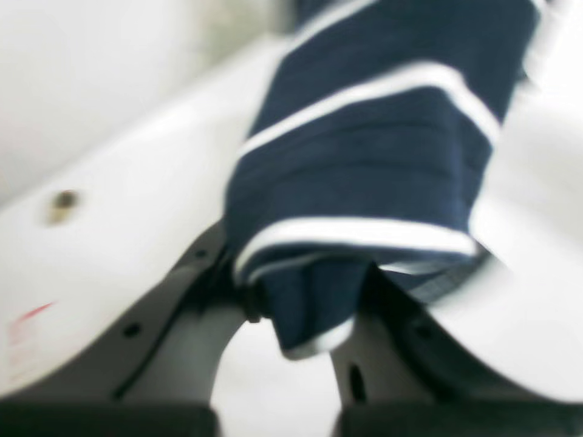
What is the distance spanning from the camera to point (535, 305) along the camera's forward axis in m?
0.252

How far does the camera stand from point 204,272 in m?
0.080

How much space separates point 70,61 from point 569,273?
2.067ft

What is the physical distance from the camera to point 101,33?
1.486 feet

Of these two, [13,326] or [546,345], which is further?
[13,326]

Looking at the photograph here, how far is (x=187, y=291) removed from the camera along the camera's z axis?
0.073m

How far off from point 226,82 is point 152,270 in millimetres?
321

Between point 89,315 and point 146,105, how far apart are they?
35.1 cm

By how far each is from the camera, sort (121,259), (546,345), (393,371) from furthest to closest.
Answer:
1. (121,259)
2. (546,345)
3. (393,371)

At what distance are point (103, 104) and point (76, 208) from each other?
17.3 centimetres

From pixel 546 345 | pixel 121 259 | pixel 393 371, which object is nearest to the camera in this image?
pixel 393 371

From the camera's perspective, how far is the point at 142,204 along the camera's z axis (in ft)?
1.492

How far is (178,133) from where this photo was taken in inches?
19.93

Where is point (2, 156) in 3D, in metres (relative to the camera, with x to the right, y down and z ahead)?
(-0.471, -0.100, 0.518)

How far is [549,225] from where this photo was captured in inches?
10.86

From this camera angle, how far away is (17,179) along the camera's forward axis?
0.555 m

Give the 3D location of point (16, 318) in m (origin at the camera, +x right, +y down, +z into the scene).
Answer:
(-0.375, 0.137, 0.433)

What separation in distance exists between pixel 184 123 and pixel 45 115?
215 mm

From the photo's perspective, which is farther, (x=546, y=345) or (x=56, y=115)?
(x=56, y=115)

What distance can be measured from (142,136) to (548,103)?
1.766 feet

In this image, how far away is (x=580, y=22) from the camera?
35.4 centimetres

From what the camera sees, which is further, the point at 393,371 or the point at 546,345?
the point at 546,345

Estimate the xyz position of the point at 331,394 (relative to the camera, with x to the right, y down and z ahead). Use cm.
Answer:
(3.3, 14.4, 26.8)
